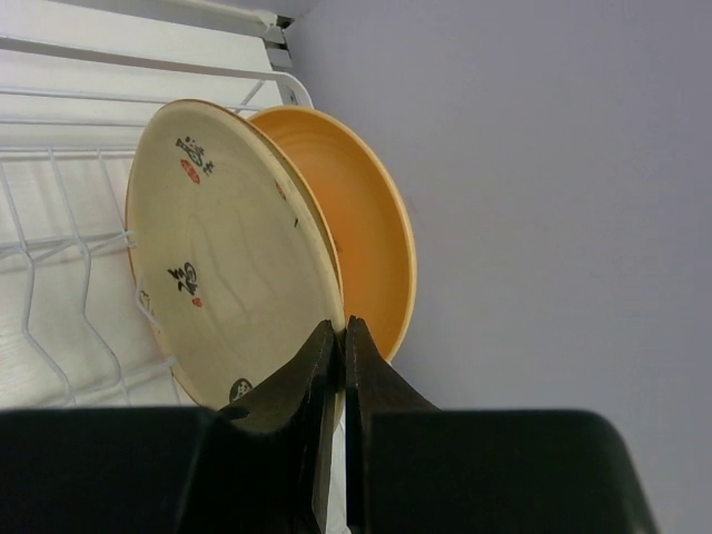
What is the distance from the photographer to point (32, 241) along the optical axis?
11.41 inches

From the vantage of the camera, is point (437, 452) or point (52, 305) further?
point (52, 305)

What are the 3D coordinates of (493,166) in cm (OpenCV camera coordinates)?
(12.5, -9.6, 40.6)

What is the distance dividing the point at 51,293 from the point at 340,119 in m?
0.34

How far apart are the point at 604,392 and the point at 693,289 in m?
0.12

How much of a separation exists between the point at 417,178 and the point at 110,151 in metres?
0.28

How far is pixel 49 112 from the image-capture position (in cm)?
31.4

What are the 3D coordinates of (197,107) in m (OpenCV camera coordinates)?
(-0.065, -0.066, 0.176)

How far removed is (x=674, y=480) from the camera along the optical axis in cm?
37.2

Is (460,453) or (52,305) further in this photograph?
(52,305)

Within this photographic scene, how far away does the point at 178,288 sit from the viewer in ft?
0.79

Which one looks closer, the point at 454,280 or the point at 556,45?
the point at 556,45

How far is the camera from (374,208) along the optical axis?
10.11 inches

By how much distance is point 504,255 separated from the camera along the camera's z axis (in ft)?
1.38

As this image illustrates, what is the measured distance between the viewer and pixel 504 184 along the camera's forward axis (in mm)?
404

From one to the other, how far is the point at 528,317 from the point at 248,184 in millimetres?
326

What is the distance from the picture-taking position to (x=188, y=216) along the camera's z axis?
0.22 metres
